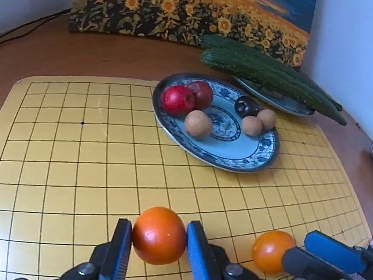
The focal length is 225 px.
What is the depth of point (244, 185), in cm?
19.7
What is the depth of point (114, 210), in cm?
15.7
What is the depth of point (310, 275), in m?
0.102
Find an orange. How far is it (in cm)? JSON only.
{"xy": [159, 235], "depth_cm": 11.1}
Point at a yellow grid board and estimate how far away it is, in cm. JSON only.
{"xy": [79, 175], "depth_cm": 16.7}
